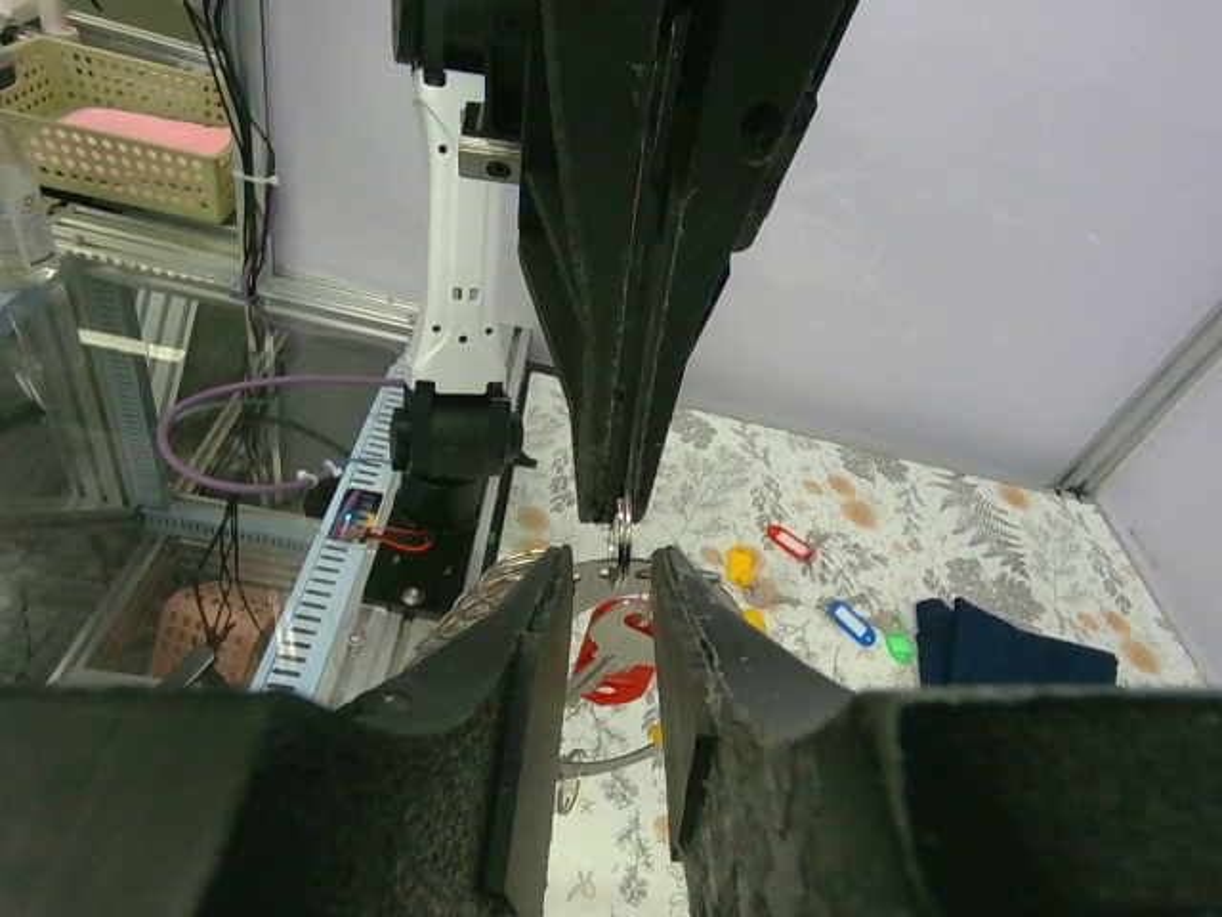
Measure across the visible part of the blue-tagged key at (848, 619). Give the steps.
True size ≈ 4.9 cm
Edge pixels: (832, 603), (874, 645)
Size in pixels = sqrt((874 - 832)^2 + (645 - 603)^2) = 59 px
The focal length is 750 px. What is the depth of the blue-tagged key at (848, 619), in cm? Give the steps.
Distance = focal length * true size / size in pixels = 750 * 4.9 / 59 = 62.3 cm
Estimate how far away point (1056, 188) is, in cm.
72.5
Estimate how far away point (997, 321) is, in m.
0.827
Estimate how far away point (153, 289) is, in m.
0.774
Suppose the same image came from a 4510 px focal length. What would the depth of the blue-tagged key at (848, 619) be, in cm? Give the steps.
Distance = focal length * true size / size in pixels = 4510 * 4.9 / 59 = 374.6 cm
